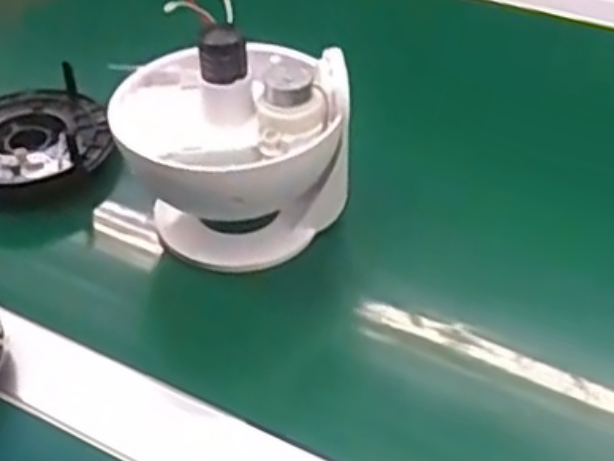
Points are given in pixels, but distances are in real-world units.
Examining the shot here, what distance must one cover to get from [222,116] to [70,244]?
158 mm

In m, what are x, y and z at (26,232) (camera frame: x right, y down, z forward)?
(-0.169, 0.001, 0.555)

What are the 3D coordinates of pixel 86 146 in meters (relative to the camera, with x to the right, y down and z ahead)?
(-0.127, -0.048, 0.533)

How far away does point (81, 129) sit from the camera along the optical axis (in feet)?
1.79

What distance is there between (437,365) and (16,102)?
0.31 metres

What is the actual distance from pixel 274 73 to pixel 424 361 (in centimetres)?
15.8

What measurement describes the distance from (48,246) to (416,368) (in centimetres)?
23.9

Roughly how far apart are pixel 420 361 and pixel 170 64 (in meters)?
0.21

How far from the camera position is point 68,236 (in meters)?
0.56

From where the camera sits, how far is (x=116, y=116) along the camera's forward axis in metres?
0.47

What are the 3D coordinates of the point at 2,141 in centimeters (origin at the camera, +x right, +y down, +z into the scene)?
(-18.2, -5.3, 54.7)

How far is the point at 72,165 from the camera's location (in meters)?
0.52

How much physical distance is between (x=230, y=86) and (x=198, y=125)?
27 millimetres

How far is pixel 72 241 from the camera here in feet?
1.84

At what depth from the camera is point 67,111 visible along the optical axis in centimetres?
56.4

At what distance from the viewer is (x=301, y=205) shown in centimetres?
50.9

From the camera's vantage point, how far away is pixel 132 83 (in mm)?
492

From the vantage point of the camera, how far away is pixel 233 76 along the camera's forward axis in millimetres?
452
